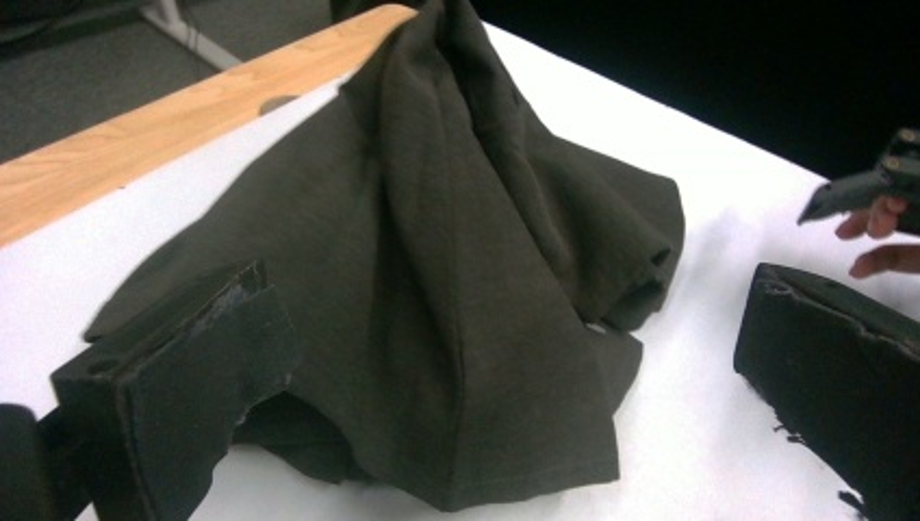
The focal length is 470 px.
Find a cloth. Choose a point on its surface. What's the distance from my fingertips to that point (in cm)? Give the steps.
Where the fingertips would meet: pixel (500, 292), depth ≈ 11.4 cm
Cloth: pixel (454, 237), depth ≈ 19.1 cm
Forward = object depth − fingertip depth = 19.1 − 11.4 = 7.7 cm
Right of the fingertips ≈ -1.2 cm
Down from the fingertips ≈ -1.7 cm
Total distance = √(forward² + right² + down²) = √(7.7² + (-1.2)² + (-1.7)²) = 8.0 cm
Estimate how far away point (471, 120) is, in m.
0.229
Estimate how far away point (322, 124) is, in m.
0.230
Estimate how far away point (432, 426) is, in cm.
18.3
